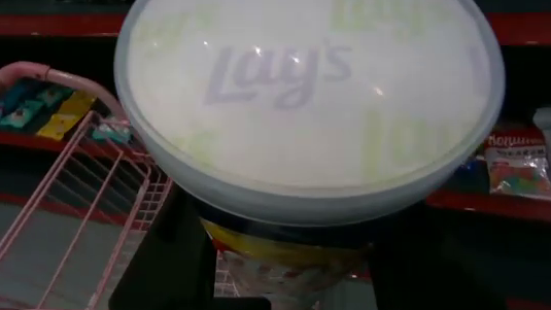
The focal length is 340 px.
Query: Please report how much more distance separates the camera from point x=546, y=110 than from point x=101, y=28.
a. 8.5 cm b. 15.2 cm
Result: b.
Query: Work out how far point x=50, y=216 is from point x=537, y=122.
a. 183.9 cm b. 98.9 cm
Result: a.
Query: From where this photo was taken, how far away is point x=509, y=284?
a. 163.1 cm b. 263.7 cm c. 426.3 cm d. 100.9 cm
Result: d.
